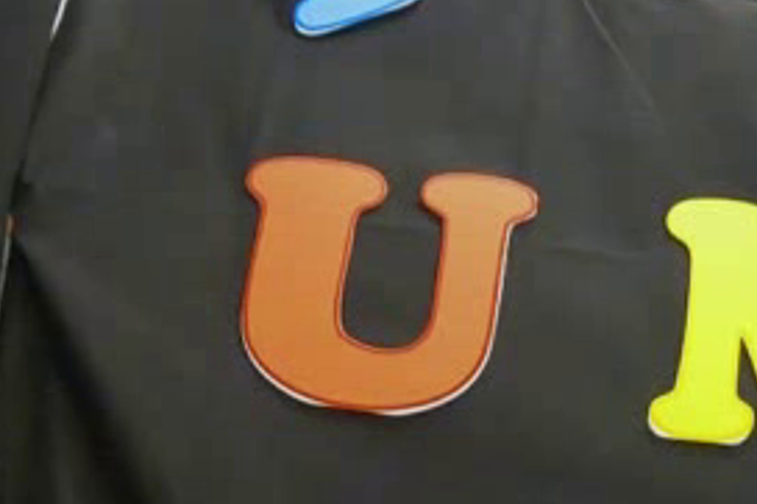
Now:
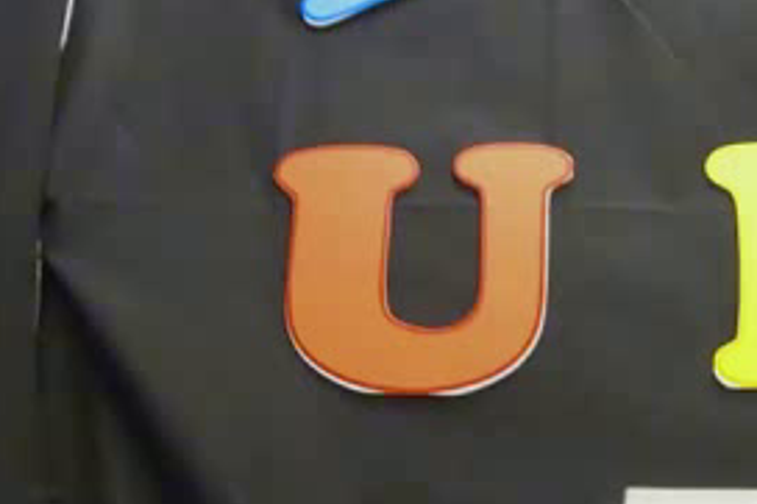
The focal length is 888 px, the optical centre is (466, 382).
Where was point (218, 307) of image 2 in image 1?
[177, 305]
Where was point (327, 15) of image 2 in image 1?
[317, 25]
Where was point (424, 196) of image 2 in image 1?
[389, 217]
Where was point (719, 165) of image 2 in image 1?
[681, 217]
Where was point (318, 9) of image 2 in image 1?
[310, 19]
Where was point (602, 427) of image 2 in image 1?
[533, 462]
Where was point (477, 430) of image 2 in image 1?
[412, 451]
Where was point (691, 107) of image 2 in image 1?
[662, 155]
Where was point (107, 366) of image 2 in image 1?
[62, 354]
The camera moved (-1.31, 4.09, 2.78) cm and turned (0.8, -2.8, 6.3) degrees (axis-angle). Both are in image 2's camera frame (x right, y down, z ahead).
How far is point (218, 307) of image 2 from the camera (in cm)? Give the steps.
In image 1: (177, 305)
Lens distortion: too large to triangulate
Depth ≈ 86.1 cm
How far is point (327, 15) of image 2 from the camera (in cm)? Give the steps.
In image 1: (317, 25)
Lens distortion: too large to triangulate
Depth ≈ 89.2 cm
